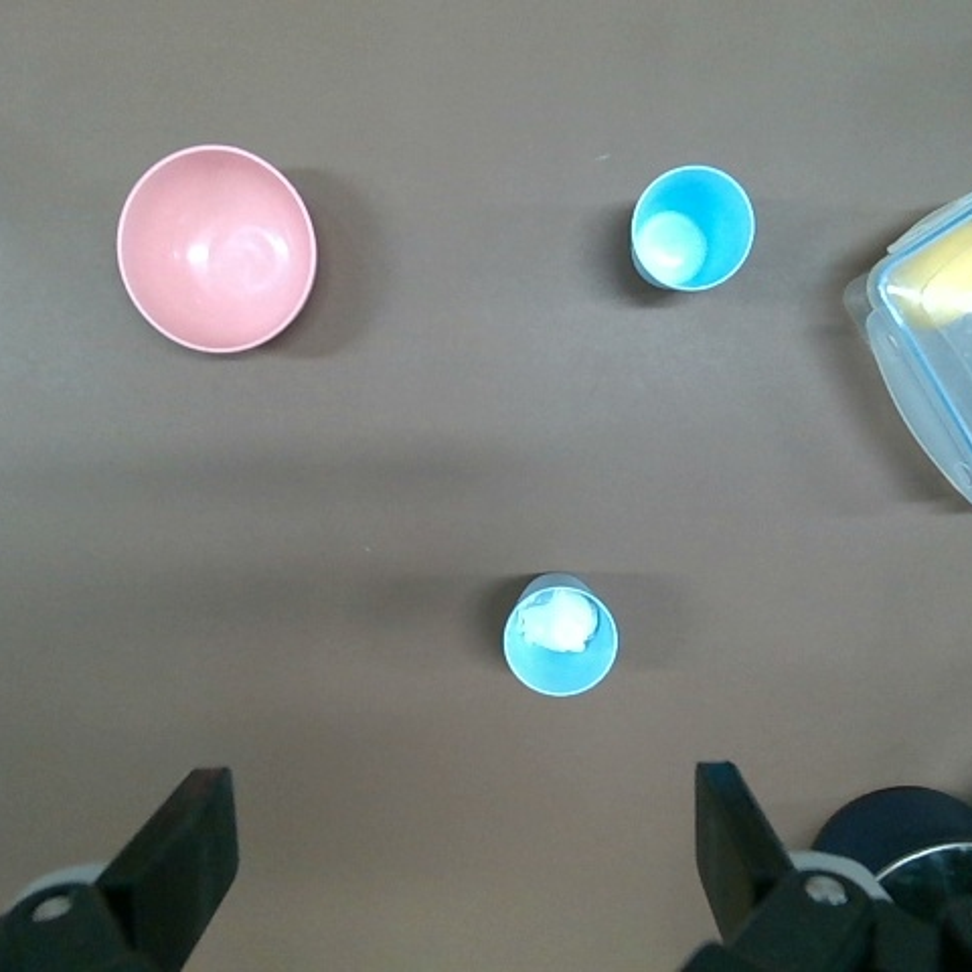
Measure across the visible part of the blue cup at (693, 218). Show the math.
Physical size ≈ 8.4 cm
Edges: (693, 167), (693, 290)
Apparent size = 290 − 167 = 123 px
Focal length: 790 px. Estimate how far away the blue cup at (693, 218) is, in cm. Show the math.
Distance = focal length × physical size ÷ apparent size = 790 × 8.4 ÷ 123 = 54.0 cm
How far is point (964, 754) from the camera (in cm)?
61.9
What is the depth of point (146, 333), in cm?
58.3
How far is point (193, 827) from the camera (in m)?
0.130
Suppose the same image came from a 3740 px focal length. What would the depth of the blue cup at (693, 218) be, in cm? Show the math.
Distance = focal length × physical size ÷ apparent size = 3740 × 8.4 ÷ 123 = 255.4 cm
